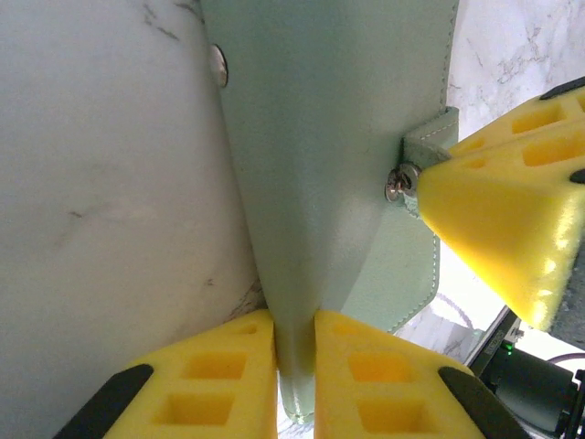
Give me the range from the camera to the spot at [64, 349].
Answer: 5.8 cm
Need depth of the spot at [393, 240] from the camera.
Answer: 11.0 cm
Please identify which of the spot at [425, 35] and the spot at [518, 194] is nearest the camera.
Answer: The spot at [518, 194]
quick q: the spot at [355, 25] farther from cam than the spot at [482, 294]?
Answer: No
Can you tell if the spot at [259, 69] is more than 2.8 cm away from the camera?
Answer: Yes
